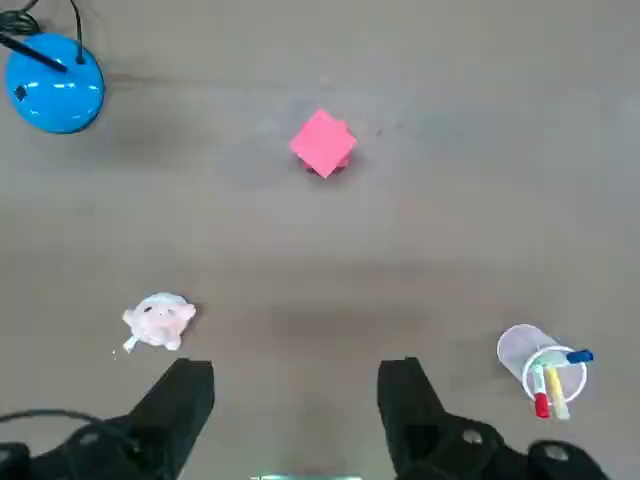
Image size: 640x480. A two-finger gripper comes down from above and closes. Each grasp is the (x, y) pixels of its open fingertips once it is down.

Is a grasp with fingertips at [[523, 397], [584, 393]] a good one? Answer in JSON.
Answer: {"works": true}

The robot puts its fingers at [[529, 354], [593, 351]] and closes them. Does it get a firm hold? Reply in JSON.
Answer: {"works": true}

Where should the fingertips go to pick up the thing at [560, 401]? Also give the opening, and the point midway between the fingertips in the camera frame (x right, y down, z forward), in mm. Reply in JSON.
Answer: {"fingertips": [[524, 393], [588, 380]], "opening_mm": 90, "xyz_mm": [323, 198, 532]}

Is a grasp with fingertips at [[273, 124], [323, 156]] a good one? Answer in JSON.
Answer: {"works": false, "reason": "finger_hits_object"}

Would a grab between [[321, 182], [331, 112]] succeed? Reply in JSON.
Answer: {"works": true}

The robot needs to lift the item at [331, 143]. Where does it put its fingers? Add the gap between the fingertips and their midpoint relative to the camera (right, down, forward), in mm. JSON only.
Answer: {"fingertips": [[300, 123], [347, 165]], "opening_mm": 81, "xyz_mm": [2, -129, 503]}

